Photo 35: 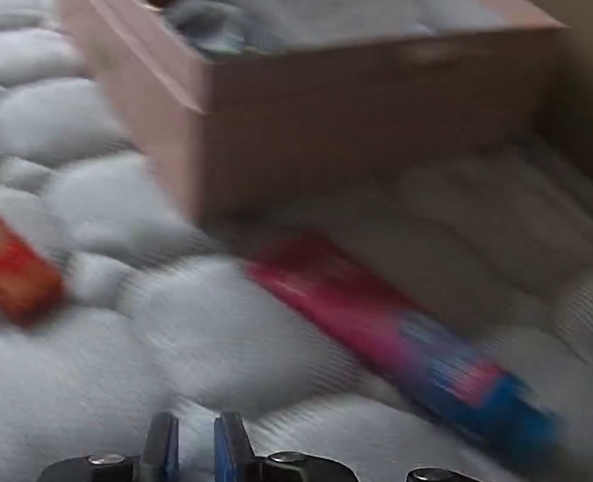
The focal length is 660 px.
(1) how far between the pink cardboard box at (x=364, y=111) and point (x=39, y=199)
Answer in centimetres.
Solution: ~13.4 centimetres
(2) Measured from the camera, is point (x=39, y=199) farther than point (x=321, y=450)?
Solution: yes
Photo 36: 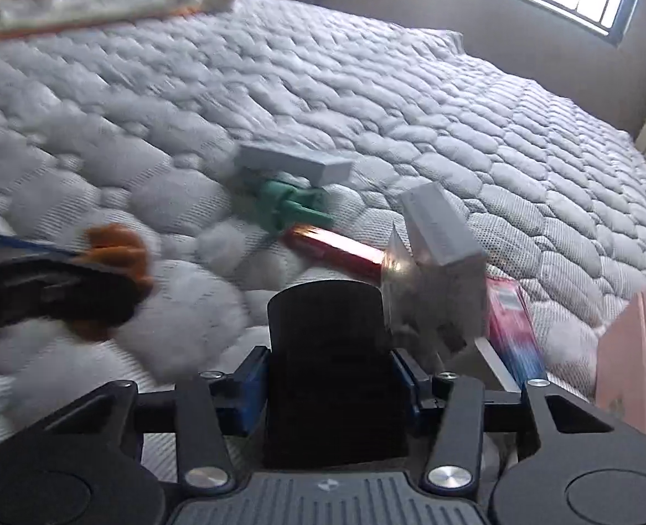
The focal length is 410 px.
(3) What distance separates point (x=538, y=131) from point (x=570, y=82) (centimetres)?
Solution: I get 143.3 centimetres.
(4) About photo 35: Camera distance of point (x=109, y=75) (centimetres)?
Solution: Point (x=109, y=75) sits about 29.0 centimetres away.
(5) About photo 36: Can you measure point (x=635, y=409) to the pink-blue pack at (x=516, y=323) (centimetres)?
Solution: 9.5 centimetres or so.
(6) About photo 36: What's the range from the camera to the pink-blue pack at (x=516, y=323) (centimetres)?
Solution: 23.2 centimetres, roughly.
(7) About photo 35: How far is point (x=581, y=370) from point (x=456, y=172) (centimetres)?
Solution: Best guess: 11.7 centimetres.
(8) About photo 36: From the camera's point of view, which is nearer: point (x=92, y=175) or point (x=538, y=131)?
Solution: The closer one is point (x=92, y=175).
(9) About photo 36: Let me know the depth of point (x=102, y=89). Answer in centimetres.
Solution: The depth is 39.6 centimetres.
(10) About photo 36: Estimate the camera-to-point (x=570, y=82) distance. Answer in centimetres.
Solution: About 158.7 centimetres.
